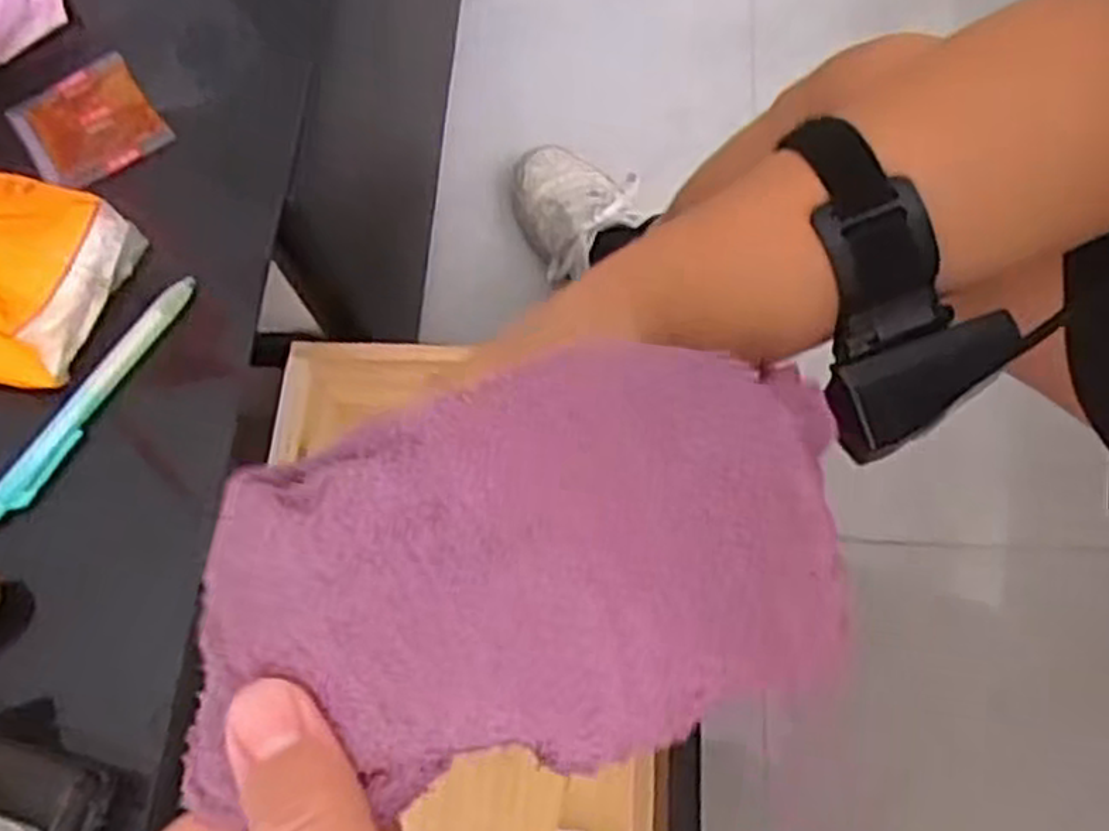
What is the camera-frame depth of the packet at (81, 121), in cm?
54.4
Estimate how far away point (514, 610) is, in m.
0.21
